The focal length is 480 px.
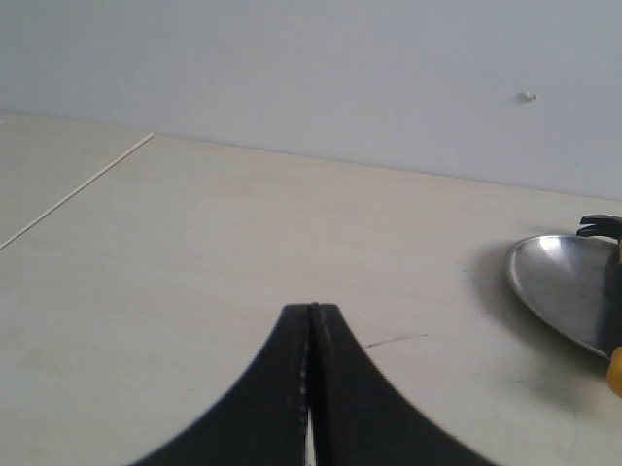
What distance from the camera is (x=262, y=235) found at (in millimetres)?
521

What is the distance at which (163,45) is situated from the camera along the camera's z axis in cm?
67.1

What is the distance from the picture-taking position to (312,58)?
64.3cm

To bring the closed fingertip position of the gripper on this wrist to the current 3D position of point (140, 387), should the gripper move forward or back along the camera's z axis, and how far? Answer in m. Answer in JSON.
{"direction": "forward", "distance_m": 0.219}

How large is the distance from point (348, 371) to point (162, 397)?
0.289m

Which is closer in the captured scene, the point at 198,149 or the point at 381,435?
the point at 381,435

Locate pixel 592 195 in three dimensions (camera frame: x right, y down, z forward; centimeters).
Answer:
(39.3, -2.2, 67.1)

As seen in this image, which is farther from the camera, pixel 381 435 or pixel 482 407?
pixel 482 407

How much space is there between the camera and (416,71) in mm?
628

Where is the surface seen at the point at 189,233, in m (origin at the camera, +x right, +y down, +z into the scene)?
(-0.129, 0.024, 0.512)

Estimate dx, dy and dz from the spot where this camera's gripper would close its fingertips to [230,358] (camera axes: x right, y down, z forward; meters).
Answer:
(-0.061, 0.081, 0.246)

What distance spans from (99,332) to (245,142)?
40.6 cm

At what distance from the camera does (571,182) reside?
0.668 metres

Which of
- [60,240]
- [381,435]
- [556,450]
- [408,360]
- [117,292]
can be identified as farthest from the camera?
[60,240]

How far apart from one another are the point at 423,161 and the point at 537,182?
16.0cm

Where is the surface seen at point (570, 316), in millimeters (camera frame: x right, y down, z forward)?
(234, 95, 433)

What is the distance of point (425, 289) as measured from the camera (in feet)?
1.497

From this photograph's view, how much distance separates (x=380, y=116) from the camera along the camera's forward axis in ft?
2.192

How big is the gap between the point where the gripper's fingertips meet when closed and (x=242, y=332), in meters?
0.285

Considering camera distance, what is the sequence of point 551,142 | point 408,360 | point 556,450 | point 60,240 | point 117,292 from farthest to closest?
point 551,142 → point 60,240 → point 117,292 → point 408,360 → point 556,450

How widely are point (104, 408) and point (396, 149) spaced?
50.1 cm

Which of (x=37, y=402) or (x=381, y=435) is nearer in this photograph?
(x=381, y=435)

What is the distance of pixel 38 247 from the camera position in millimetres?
473

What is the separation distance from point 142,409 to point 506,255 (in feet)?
1.179

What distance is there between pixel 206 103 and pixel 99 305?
0.383 m

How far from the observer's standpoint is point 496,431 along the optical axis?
0.327m

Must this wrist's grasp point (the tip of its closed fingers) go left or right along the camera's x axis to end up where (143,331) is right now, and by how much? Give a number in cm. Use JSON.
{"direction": "left", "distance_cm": 13.4}
